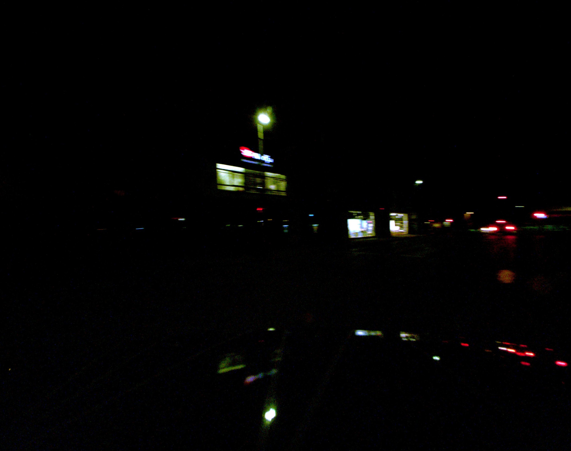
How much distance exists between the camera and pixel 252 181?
15.7 meters

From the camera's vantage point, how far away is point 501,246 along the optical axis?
13935mm

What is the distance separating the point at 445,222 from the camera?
5630 centimetres

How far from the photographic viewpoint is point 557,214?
39.9 m

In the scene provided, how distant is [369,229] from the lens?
28075 millimetres

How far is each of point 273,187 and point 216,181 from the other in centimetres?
496

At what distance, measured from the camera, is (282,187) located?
56.9 feet

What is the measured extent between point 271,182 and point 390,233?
22375 mm

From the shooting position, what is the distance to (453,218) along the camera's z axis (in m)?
54.3

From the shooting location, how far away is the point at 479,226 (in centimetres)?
7244

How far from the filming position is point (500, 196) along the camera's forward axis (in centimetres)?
3484

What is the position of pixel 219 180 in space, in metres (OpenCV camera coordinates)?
(-4.69, -3.32, 13.99)

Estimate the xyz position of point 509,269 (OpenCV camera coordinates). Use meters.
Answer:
(7.83, 1.45, 7.05)

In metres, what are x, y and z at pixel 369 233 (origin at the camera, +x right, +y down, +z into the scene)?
(11.31, 0.85, 27.43)
